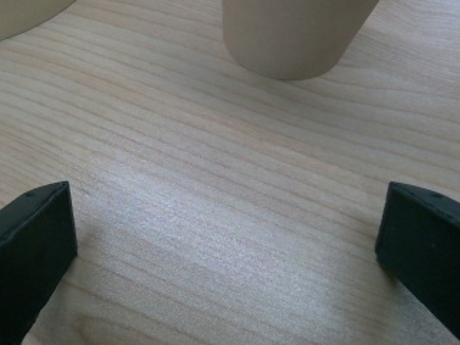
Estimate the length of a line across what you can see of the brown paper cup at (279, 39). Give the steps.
Actual size ≈ 4.8 cm
Opposite edges: (224, 39), (351, 39)
Size in the image = 351 − 224 = 127 px
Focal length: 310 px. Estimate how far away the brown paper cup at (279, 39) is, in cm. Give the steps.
Depth = focal length × actual size ÷ size in the image = 310 × 4.8 ÷ 127 = 11.7 cm
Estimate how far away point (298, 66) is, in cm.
12.0
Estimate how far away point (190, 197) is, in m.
0.106
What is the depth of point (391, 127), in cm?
11.8
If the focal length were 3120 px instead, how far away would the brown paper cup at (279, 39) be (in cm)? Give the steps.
Depth = focal length × actual size ÷ size in the image = 3120 × 4.8 ÷ 127 = 117.9 cm
